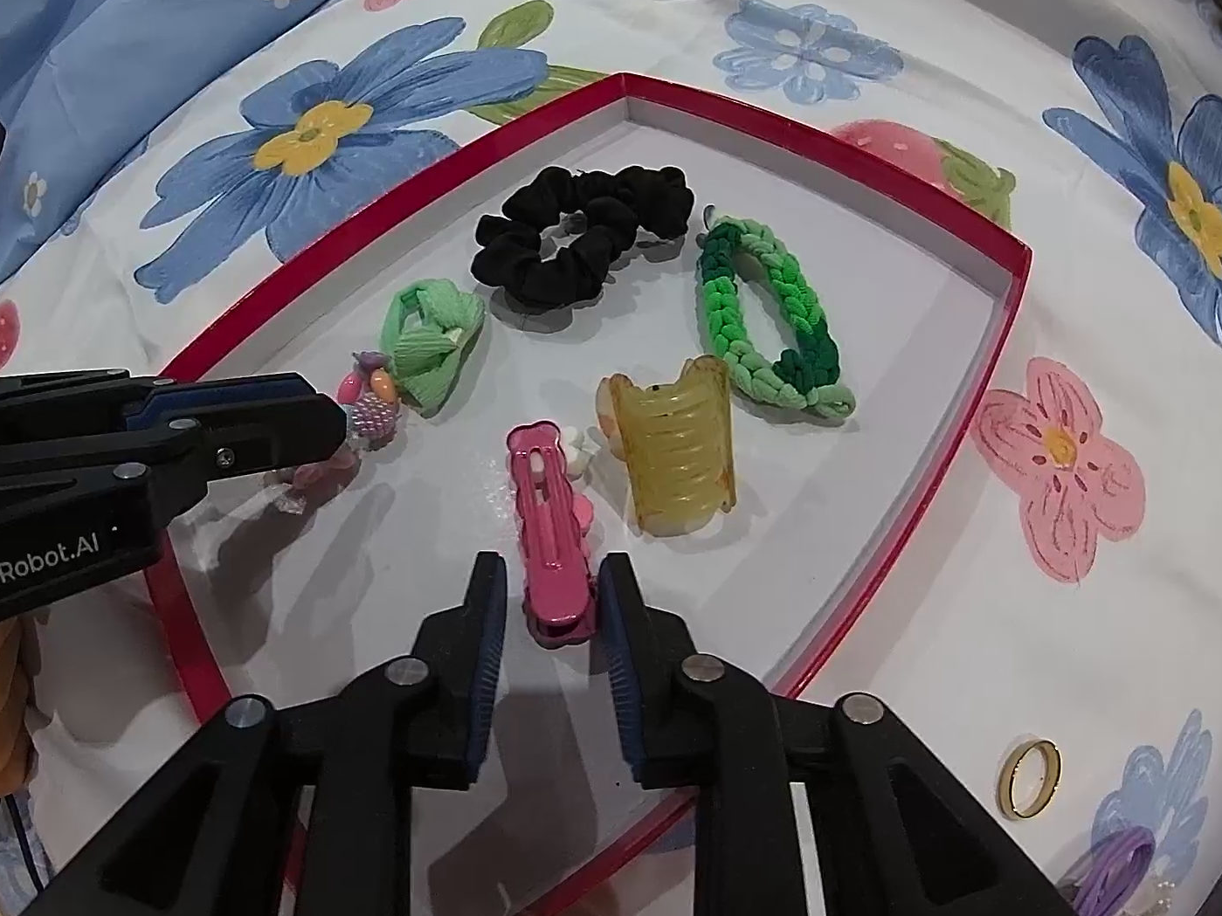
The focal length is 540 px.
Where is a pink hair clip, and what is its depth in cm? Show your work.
Pixel: (555, 518)
Endpoints: (520, 537), (587, 530)
Size in the image = sqrt((587 - 520)^2 + (537 - 530)^2) = 67 px
Real size: about 1.6 cm
Depth = focal length * real size / size in the image = 540 * 1.6 / 67 = 12.9 cm
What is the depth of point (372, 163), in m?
0.24
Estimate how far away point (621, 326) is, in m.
0.17
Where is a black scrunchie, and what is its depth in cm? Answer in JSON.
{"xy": [632, 199], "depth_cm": 17.9}
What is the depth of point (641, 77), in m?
0.23
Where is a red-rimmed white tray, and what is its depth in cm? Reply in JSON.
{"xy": [279, 604], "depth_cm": 14.2}
